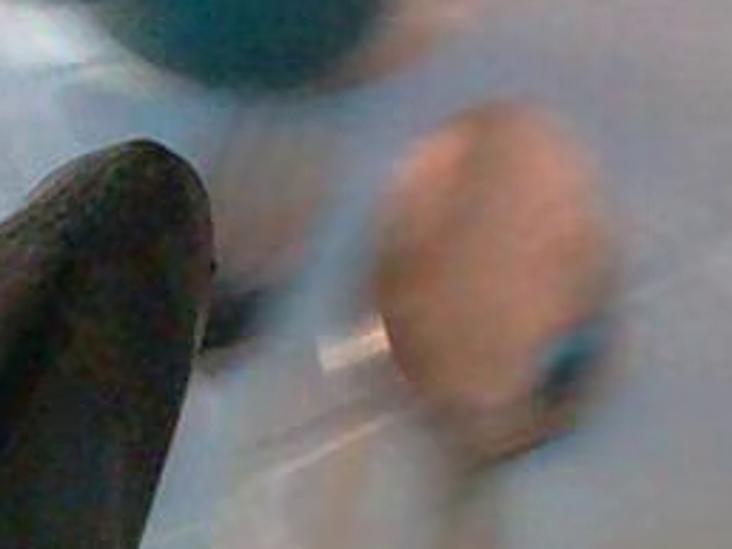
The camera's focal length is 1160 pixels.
(1) If I'm looking through this camera, how far away is point (585,209)?
Solution: 18.1 centimeters.
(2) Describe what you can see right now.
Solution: A dark, rounded gripper finger reaches in from the left, with a blurry orange-brown oval object on the right and a dark teal rounded shape at the top, against a pale greyish background.
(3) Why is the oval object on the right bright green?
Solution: It isn't green; it's orange-brown.
(4) What distance separates the point seen at (485,268) from point (46,192)?
Solution: 8.9 centimeters.
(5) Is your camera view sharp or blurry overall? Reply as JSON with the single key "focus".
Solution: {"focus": "blurry"}
(6) Would you say the point seen at (485,268) sits under 10 centimeters away from the camera?
Solution: No.
(7) Which is closer to where the photo was taken from, point (440,376) or point (46,192)?
Solution: Point (46,192).
